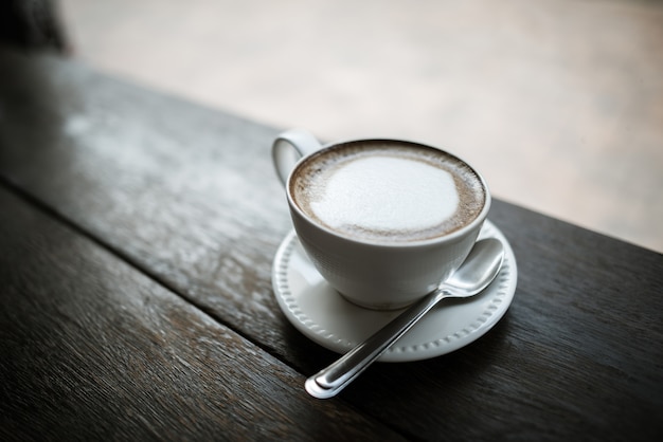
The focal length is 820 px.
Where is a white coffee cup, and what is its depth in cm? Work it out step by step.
Location: (380, 213)
Edges: (276, 172), (471, 246)
Size in the image = √((471 - 276)² + (246 - 172)²) = 209 px
Physical size ≈ 11.2 cm
Distance = focal length × physical size / size in the image = 820 × 11.2 / 209 = 43.9 cm
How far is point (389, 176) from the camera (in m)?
0.469
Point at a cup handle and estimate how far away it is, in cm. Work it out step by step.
Location: (291, 150)
Edges: (276, 173), (307, 132)
Size in the image = √((307 - 276)² + (173 - 132)²) = 51 px
Physical size ≈ 3.1 cm
Distance = focal length × physical size / size in the image = 820 × 3.1 / 51 = 49.8 cm
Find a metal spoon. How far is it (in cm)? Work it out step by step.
Location: (404, 323)
Edges: (310, 394), (503, 246)
Size in the image = √((503 - 310)² + (394 - 246)²) = 243 px
Physical size ≈ 12.7 cm
Distance = focal length × physical size / size in the image = 820 × 12.7 / 243 = 42.9 cm
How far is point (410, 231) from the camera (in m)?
0.427
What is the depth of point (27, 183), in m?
0.601
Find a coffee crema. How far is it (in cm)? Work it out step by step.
Location: (388, 191)
Edges: (290, 185), (485, 198)
Size in the image = √((485 - 290)² + (198 - 185)²) = 195 px
Physical size ≈ 10.9 cm
Distance = focal length × physical size / size in the image = 820 × 10.9 / 195 = 45.8 cm
